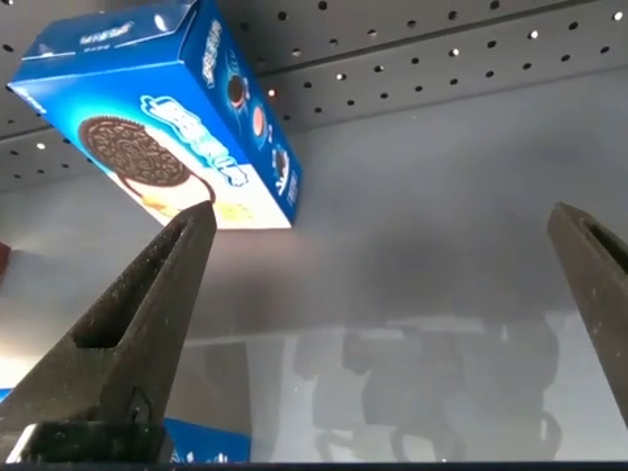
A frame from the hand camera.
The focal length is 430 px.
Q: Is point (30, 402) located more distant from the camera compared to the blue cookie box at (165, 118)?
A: No.
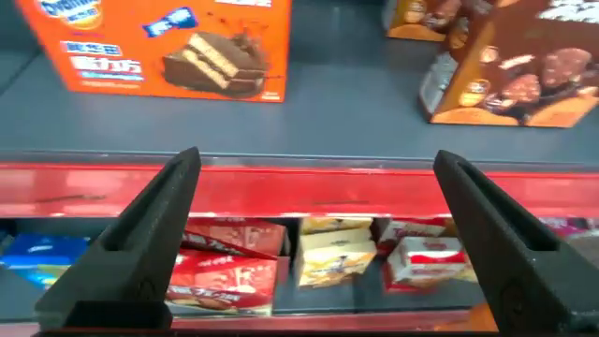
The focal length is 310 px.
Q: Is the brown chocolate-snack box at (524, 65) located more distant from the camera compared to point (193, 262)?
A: No.
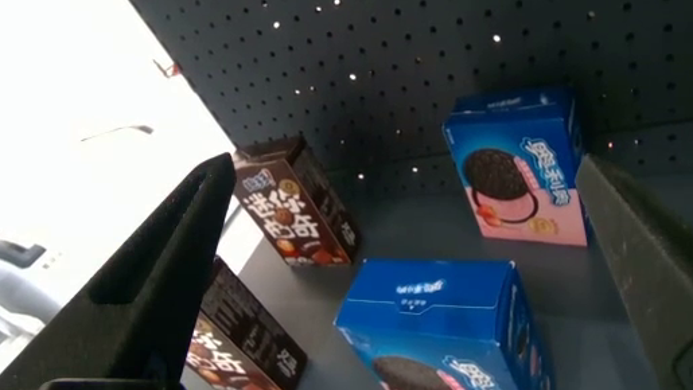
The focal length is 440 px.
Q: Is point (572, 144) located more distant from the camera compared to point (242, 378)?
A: No.
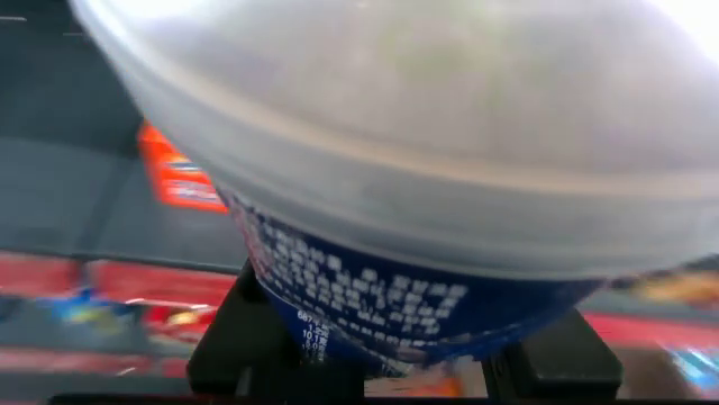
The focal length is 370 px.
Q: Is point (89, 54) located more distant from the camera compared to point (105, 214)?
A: Yes.
